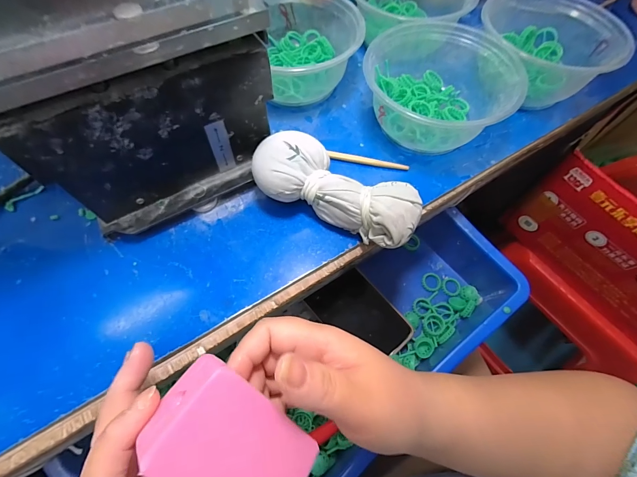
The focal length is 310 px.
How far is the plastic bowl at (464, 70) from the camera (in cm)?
29.6
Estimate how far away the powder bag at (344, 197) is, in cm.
25.0
